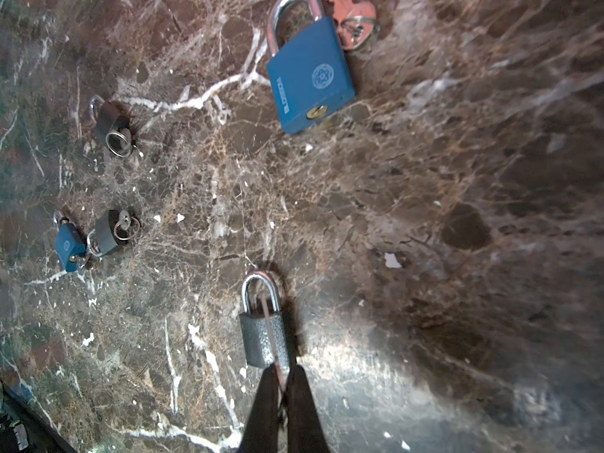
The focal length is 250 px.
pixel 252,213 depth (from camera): 0.154 metres
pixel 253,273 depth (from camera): 0.147 metres
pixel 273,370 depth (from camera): 0.082 metres
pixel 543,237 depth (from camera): 0.098 metres
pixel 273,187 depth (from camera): 0.147 metres
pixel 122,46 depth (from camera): 0.213 metres
